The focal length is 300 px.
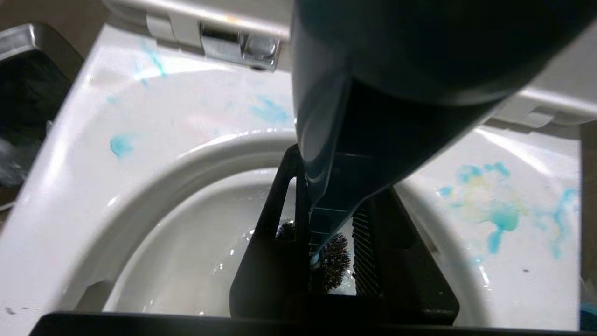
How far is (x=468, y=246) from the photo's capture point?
0.675ft

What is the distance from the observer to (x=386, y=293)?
7.0 centimetres

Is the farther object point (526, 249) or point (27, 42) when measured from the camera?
point (27, 42)

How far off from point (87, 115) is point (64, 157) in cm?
3.3

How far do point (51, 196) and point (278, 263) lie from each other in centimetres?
18.9

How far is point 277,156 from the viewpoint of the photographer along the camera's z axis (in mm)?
238

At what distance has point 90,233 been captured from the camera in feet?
0.607

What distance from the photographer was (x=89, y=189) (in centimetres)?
19.2

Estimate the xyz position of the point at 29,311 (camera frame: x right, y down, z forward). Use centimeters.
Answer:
(-15.3, 8.2, 16.7)

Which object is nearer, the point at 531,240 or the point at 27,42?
the point at 531,240

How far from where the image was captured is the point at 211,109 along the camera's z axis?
21.6 centimetres

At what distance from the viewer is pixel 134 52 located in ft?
0.731

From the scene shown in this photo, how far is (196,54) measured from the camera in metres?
0.226

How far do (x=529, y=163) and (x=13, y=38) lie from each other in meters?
0.563

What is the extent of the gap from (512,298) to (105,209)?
27.3 centimetres

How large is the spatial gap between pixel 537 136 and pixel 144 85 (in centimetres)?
30.5

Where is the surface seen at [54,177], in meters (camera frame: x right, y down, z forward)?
(-0.159, 0.006, 0.191)

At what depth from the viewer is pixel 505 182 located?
8.71 inches

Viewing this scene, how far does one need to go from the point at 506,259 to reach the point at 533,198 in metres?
0.053

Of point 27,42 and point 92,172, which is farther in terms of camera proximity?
point 27,42

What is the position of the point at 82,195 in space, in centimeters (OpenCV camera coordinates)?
(-14.0, 1.8, 19.0)
